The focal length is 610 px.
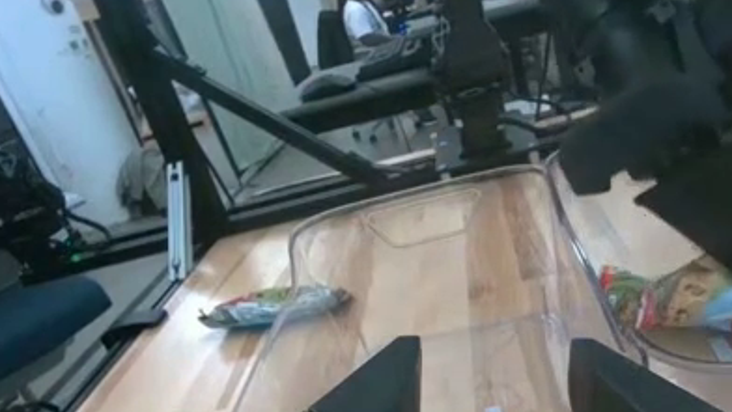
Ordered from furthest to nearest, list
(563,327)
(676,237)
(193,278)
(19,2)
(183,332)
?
(19,2)
(193,278)
(183,332)
(676,237)
(563,327)

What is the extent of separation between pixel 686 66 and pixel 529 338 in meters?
0.20

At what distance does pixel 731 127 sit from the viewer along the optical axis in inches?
10.13

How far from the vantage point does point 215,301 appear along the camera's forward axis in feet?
1.96

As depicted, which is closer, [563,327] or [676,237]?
[563,327]

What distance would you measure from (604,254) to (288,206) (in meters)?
0.41

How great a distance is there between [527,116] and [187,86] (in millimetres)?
428

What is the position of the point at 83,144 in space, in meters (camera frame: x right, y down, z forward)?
(-1.896, -0.404, 4.387)

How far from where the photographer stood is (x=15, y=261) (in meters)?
0.82

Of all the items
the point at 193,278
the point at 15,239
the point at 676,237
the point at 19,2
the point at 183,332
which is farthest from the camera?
the point at 19,2

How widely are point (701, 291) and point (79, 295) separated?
1.51m

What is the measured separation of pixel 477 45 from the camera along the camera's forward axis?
2.205 feet

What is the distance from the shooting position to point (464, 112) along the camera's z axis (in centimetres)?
71.1

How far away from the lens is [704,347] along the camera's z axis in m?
0.34

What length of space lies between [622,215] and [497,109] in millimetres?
251

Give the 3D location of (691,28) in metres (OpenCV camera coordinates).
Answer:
(0.154, -0.084, 0.274)

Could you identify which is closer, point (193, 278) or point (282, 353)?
point (282, 353)

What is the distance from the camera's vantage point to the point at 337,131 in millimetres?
1196

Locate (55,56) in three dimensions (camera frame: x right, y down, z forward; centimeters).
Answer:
(-202.3, -96.9, 432.0)

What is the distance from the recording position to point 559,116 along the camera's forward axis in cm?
78.1

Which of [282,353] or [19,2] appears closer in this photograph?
[282,353]

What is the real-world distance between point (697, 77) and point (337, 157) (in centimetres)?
54.2

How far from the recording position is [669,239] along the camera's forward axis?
44.6 centimetres
